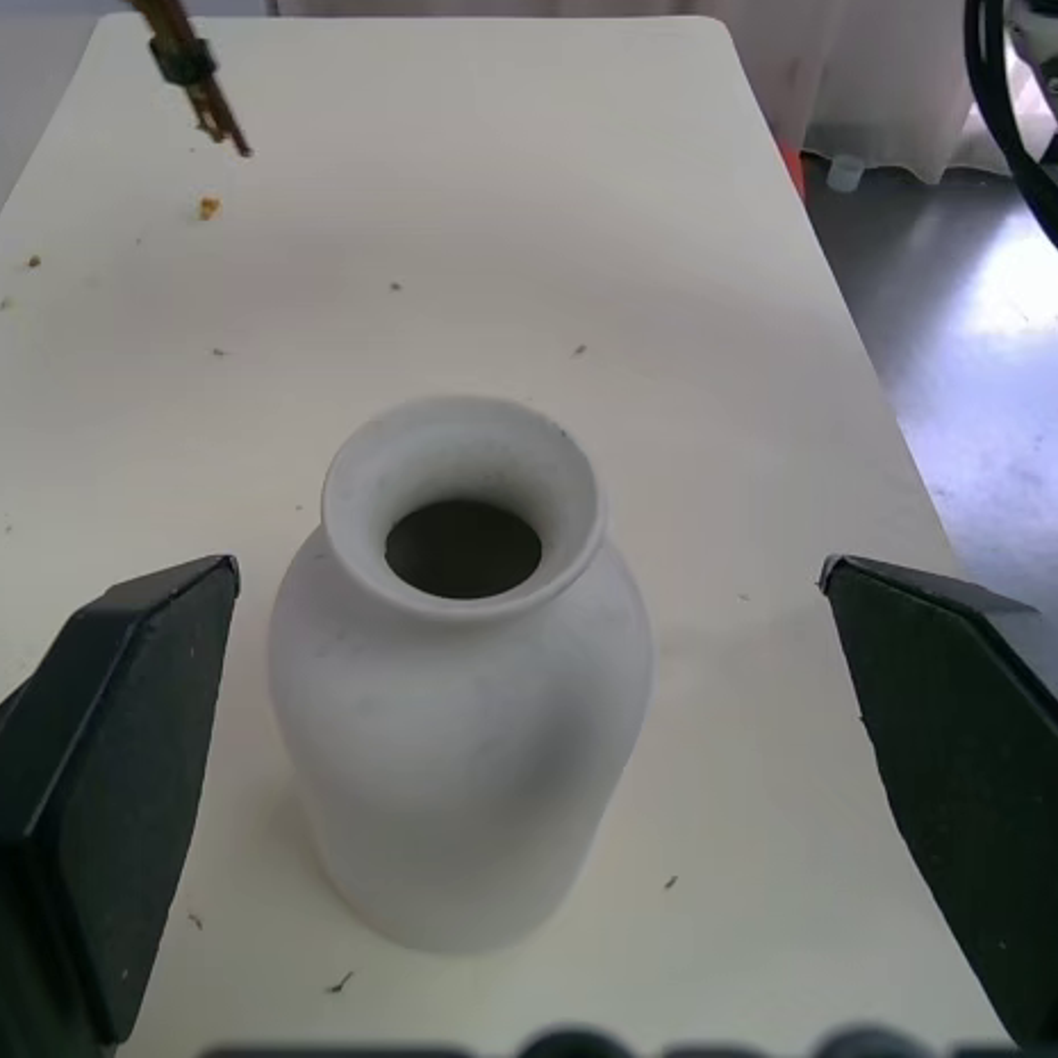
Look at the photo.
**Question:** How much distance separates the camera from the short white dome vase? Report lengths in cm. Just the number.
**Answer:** 14.2

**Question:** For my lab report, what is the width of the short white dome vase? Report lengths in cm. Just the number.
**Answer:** 7.2

